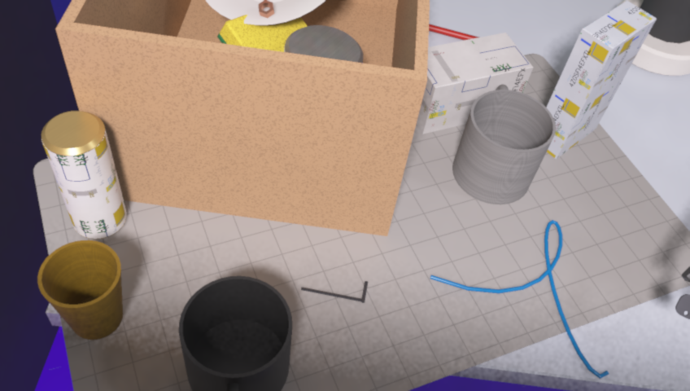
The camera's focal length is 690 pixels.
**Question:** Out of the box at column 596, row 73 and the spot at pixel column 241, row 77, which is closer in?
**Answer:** The spot at pixel column 241, row 77.

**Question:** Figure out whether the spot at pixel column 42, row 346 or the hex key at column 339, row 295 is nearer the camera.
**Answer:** The hex key at column 339, row 295.

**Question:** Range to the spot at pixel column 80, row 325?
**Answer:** 59.1 cm.

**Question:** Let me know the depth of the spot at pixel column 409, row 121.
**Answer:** 59.1 cm.

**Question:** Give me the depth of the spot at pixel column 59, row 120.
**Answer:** 60.3 cm.

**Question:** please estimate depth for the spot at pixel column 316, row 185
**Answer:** 67.1 cm.

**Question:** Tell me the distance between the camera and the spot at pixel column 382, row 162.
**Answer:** 63.5 cm.

